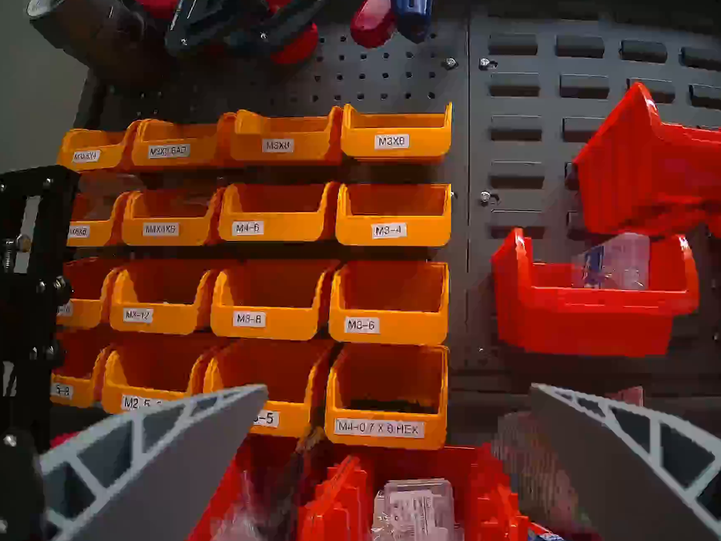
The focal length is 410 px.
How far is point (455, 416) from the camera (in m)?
0.372
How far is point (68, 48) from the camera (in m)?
0.356
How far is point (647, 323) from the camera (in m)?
0.220
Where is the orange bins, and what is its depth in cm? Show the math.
Position in the image: (268, 223)
Edge pixels: (220, 214), (333, 211)
Span in the image = √((333 − 220)² + (214 − 211)²) = 113 px
True span ≈ 9.7 cm
Depth = focal length × true span ÷ span in the image = 410 × 9.7 ÷ 113 = 35.2 cm
